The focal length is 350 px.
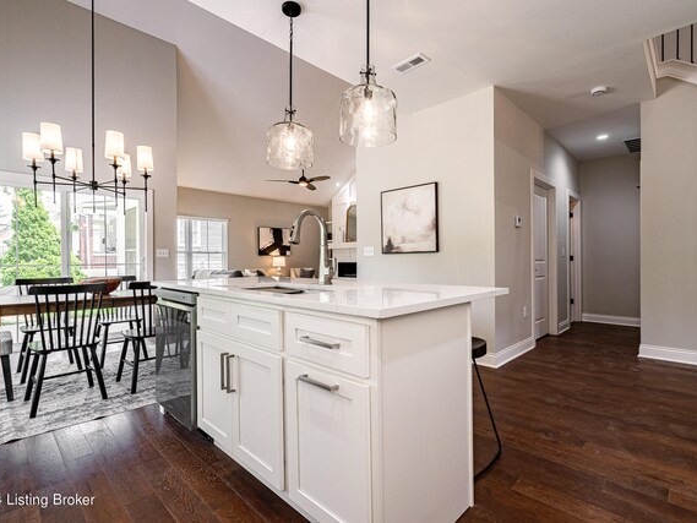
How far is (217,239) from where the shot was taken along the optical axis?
868cm

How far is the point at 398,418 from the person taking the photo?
3.77 ft

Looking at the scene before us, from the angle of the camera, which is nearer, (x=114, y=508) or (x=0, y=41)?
(x=114, y=508)

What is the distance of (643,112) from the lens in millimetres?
3653

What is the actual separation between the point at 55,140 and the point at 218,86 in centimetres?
350

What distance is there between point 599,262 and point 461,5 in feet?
16.6

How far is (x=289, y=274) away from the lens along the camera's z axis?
32.3 feet

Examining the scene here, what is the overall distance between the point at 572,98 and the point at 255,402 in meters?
4.07

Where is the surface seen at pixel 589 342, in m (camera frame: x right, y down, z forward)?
(2.98, 1.00, 4.31)

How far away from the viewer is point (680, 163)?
3450 mm

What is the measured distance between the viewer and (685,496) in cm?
152

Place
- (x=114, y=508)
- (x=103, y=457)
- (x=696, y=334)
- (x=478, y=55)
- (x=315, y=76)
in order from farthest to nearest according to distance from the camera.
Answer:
(x=315, y=76), (x=696, y=334), (x=478, y=55), (x=103, y=457), (x=114, y=508)

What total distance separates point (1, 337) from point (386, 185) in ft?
12.2

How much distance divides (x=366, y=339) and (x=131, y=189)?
15.9 feet

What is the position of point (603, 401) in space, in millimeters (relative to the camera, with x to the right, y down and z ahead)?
(1857, 1019, 2545)

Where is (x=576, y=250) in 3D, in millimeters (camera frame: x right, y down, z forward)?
(3721, -179, 5705)

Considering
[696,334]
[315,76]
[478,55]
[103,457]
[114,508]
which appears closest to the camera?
[114,508]

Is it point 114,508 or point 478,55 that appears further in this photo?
point 478,55

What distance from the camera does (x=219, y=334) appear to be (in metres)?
1.78

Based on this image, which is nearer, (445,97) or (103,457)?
(103,457)

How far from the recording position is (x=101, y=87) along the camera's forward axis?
4580 mm

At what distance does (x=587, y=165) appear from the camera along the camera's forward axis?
5795 mm

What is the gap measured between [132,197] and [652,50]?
6073 mm
